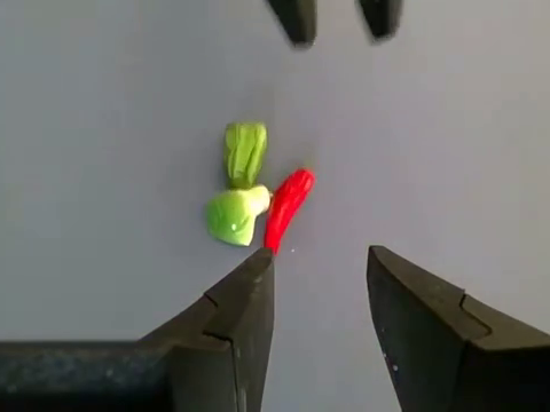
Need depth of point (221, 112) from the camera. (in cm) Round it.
Looks like 23 cm.
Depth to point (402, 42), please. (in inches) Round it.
I'd estimate 11 in.
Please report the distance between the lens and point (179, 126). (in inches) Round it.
Maybe 9 in.
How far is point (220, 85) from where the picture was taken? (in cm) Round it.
I'd say 24 cm.
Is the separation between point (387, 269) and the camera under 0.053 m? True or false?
False.
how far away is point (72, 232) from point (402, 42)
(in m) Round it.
Best guess: 0.26 m.
